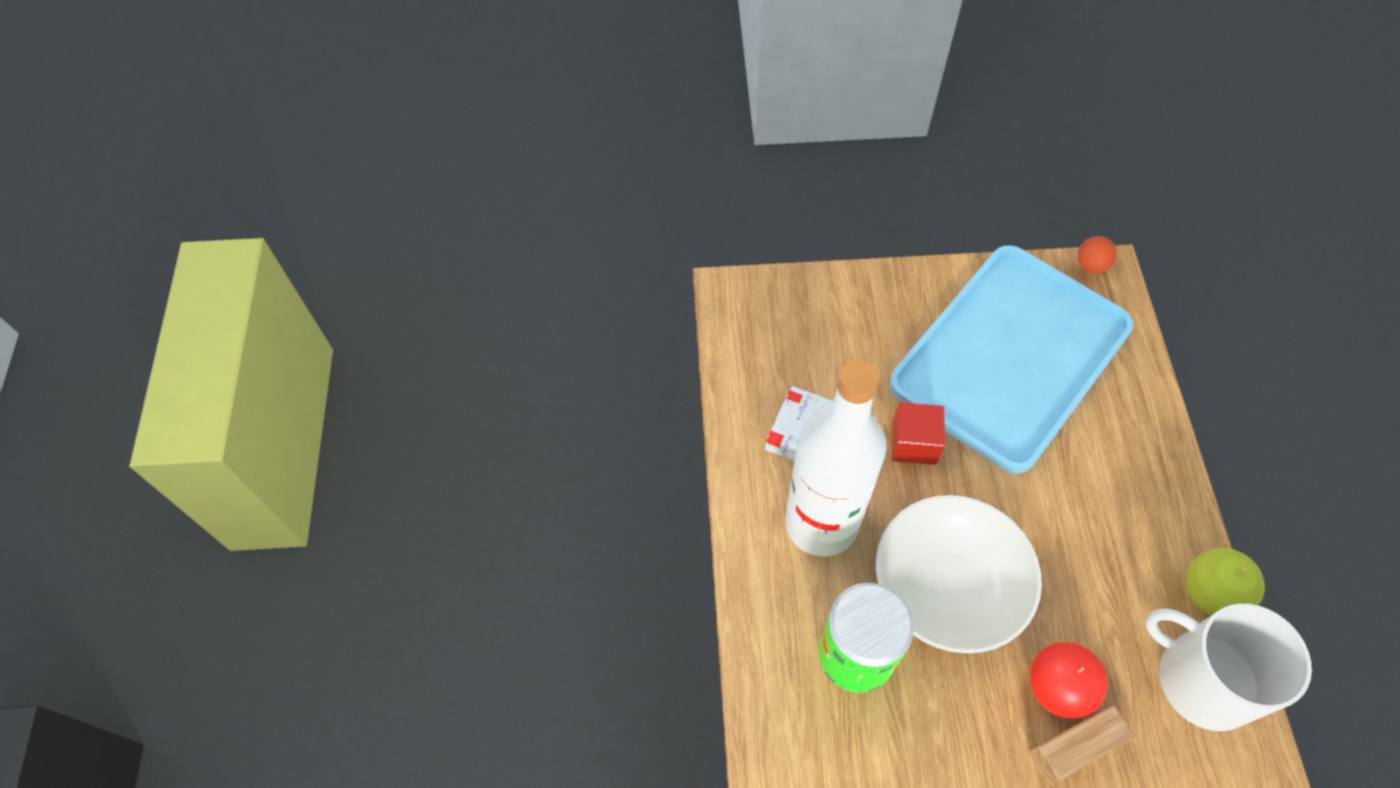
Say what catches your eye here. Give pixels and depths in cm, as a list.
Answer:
- block [918, 433]: 104.7 cm

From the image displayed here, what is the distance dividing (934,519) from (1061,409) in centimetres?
20.6

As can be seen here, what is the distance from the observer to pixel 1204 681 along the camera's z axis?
892 millimetres

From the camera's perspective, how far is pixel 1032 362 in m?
1.138

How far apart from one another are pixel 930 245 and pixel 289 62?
1731 mm

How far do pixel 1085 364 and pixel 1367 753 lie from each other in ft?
4.051

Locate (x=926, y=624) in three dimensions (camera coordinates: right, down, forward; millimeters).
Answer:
(220, 224, 990)

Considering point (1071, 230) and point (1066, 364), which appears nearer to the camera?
point (1066, 364)

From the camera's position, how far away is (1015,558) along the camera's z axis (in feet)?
3.309

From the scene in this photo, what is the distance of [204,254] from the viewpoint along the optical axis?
1.878 metres

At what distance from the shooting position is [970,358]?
3.744 ft

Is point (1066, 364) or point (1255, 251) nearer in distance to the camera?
point (1066, 364)

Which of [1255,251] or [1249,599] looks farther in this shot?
[1255,251]

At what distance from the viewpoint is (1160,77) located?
262.9 cm

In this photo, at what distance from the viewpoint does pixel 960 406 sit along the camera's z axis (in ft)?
3.649

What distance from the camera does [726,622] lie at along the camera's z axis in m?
1.002

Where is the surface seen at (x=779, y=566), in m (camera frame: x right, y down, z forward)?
(0.080, 0.174, 1.029)

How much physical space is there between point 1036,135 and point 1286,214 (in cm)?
60.6
